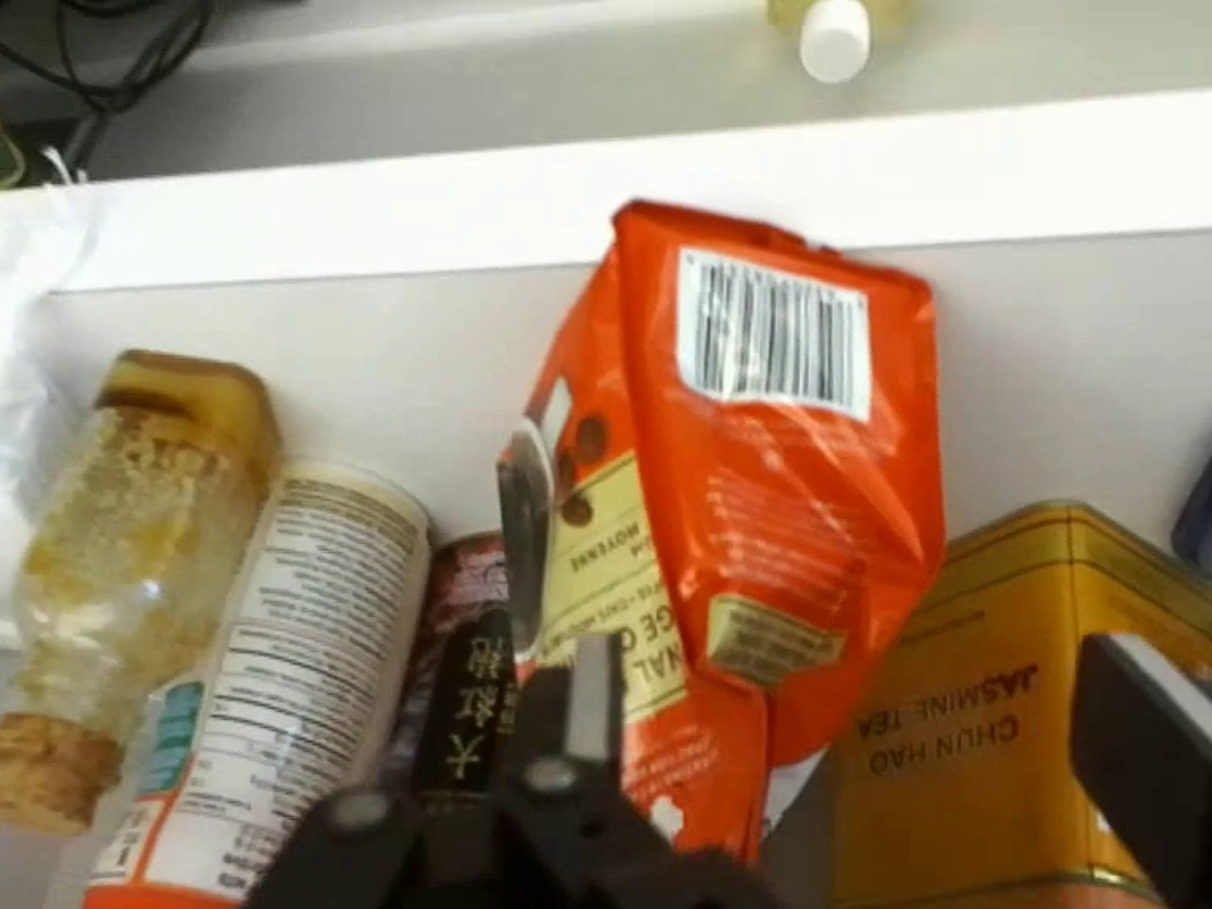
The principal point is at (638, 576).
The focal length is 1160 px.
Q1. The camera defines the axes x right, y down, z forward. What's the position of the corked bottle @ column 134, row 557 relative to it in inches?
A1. (-4.7, -0.2, 10.9)

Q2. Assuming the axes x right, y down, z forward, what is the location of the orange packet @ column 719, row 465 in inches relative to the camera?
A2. (0.6, -0.8, 8.2)

